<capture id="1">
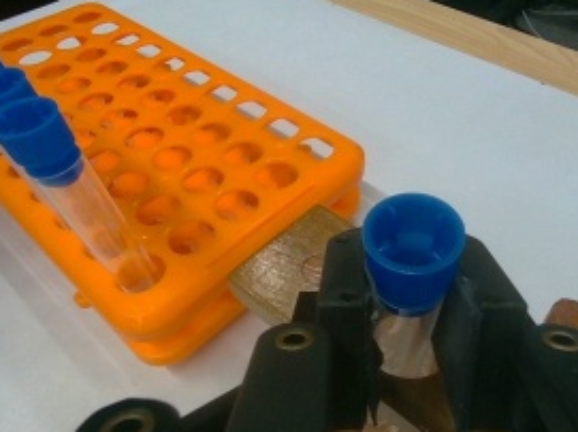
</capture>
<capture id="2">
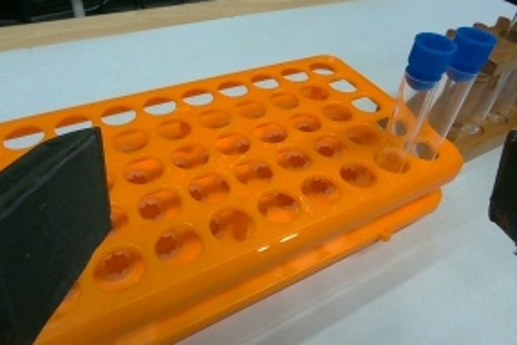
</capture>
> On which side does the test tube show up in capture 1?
left
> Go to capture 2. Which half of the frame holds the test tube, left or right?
right
